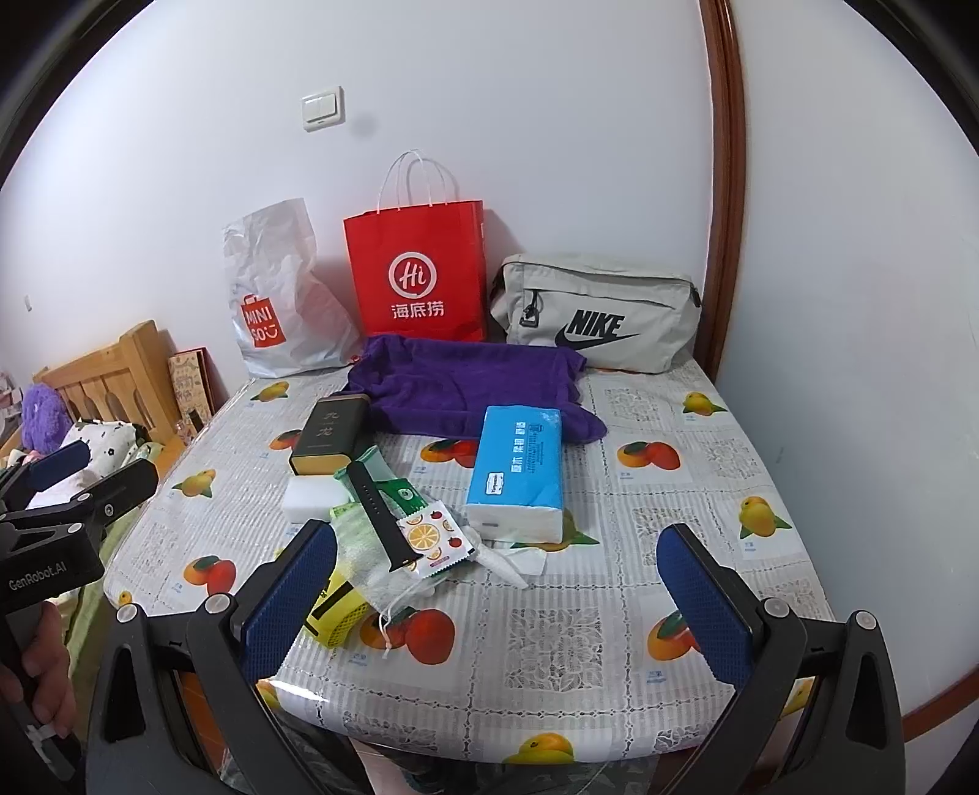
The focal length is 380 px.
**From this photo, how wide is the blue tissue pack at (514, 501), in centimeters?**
8 cm.

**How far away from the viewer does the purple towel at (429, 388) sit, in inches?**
23 in.

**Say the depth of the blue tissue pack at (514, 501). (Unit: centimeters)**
33 cm.

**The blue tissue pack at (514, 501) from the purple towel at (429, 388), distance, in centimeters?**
31 cm.

